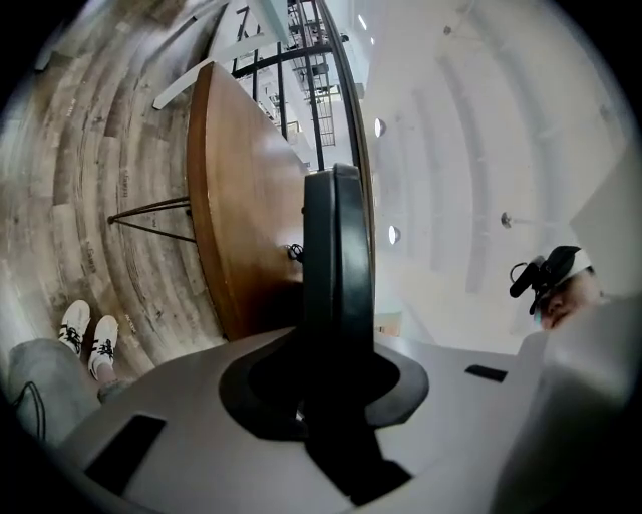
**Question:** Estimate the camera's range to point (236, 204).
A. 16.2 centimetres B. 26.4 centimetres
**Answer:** A. 16.2 centimetres

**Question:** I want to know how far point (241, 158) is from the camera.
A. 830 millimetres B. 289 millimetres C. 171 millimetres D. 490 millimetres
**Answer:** C. 171 millimetres

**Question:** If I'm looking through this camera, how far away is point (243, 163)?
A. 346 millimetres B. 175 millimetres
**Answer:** B. 175 millimetres

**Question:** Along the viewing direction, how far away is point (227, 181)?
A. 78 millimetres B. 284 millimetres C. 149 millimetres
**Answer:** C. 149 millimetres

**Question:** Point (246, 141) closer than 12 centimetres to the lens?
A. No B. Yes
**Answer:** A. No

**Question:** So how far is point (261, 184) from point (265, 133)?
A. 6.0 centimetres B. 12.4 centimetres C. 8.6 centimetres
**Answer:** B. 12.4 centimetres

